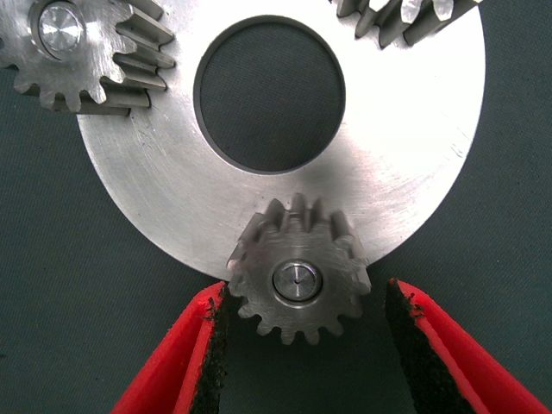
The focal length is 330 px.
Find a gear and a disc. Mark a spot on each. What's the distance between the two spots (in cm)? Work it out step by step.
Gear: pixel (297, 263), depth ≈ 9.2 cm
Disc: pixel (390, 166), depth ≈ 11.2 cm
Offset across the image ≈ 4.4 cm
Depth offset = 11.2 - 9.2 = 2.0 cm
Total distance = √(offset across the image² + depth offset²) = √(4.4² + 2.0²) = 4.8 cm
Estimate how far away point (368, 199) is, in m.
0.115
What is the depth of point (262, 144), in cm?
11.7
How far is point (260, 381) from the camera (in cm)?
14.5
